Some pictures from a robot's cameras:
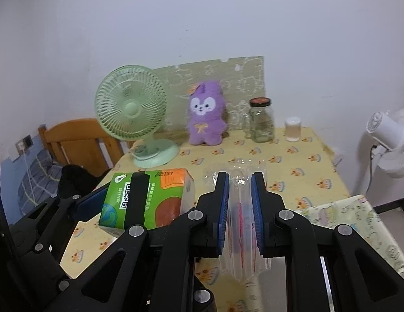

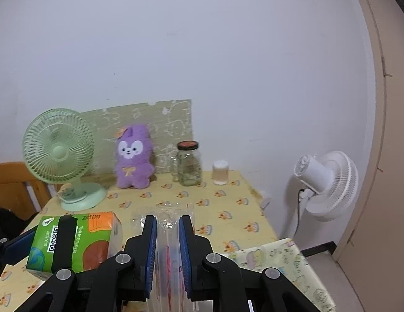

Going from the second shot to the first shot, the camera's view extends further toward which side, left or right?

Left

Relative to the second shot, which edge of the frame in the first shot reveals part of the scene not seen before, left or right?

Left

